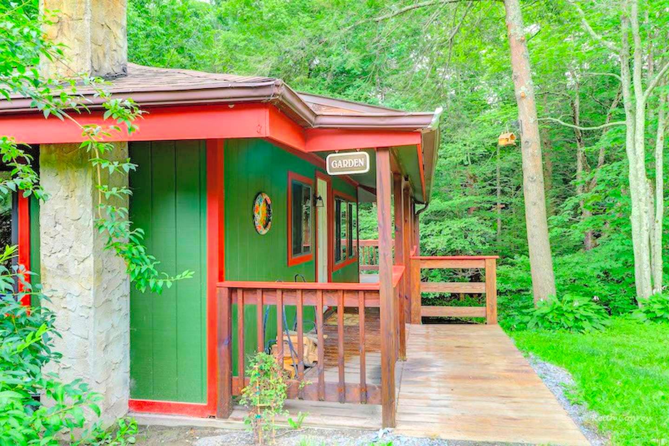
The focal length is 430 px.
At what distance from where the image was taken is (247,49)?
1254cm

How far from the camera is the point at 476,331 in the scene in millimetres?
5781

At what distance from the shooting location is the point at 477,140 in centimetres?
1041

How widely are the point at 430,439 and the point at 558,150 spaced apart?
12285mm

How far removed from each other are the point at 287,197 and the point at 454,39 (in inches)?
246

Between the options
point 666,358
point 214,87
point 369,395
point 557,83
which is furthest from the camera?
point 557,83

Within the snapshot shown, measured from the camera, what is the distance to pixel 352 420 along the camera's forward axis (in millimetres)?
3021

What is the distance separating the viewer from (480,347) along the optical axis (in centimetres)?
500

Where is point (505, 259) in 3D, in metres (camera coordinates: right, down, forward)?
(4.71, 1.02, 11.80)

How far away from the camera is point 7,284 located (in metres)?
2.03

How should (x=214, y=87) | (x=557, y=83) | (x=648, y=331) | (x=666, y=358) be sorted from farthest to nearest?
(x=557, y=83), (x=648, y=331), (x=666, y=358), (x=214, y=87)

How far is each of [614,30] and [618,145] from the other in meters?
3.34

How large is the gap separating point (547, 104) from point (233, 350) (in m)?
10.7

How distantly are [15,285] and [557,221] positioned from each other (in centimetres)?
994

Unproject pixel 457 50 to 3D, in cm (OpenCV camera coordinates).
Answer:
(288, -403, 1002)

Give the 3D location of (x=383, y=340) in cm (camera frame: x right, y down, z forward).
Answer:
(33, 79, 290)

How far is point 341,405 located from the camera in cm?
330

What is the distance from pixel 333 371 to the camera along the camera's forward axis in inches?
155

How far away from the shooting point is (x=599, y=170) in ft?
29.8

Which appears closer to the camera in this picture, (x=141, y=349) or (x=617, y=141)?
(x=141, y=349)

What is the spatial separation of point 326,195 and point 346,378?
11.9 ft

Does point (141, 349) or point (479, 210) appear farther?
point (479, 210)

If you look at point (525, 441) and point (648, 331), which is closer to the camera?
point (525, 441)
